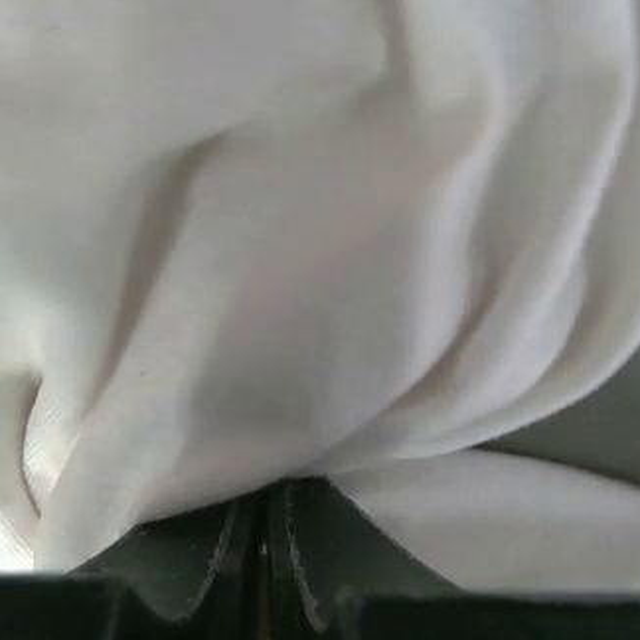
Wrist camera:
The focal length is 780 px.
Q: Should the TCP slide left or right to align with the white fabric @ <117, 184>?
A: Left.
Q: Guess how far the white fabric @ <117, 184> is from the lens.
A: ~0.126 m.
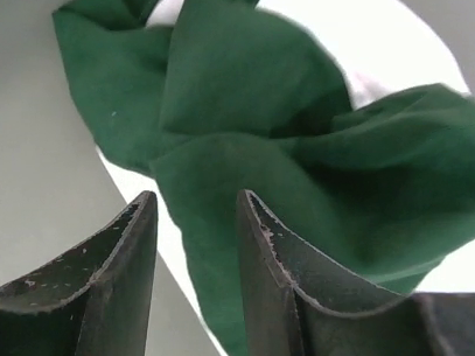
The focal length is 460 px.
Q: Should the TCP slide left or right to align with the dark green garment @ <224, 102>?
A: Right.
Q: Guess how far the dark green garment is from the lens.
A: ~0.188 m.
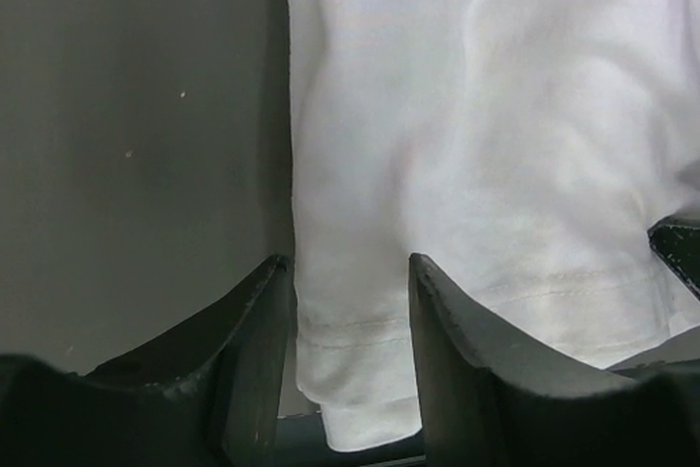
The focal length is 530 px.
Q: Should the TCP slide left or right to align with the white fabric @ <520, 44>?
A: Right.
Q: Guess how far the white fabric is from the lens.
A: ~0.163 m.
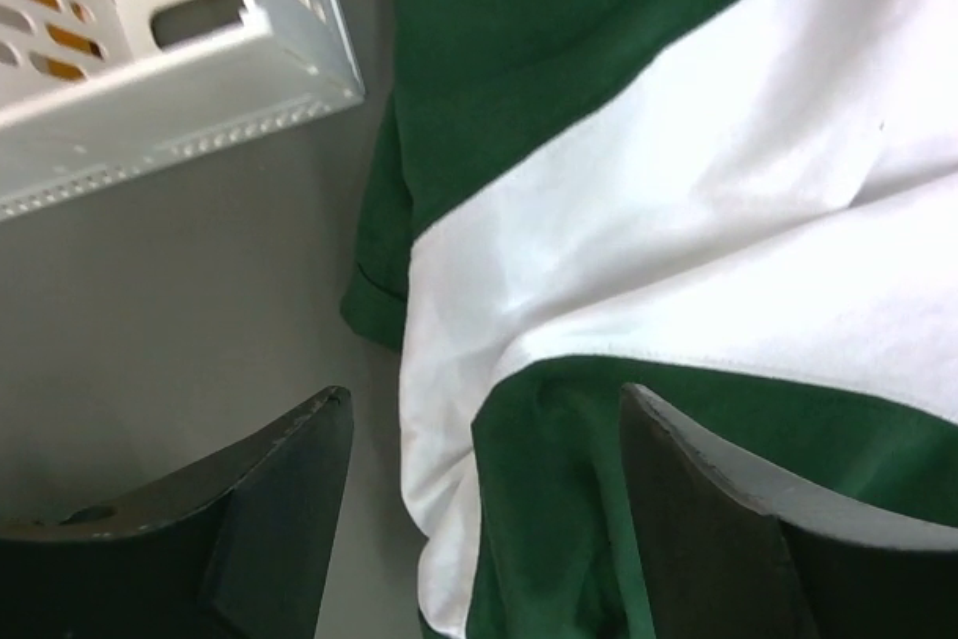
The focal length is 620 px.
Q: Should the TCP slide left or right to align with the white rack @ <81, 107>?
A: Left.
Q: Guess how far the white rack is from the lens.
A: ~0.158 m.
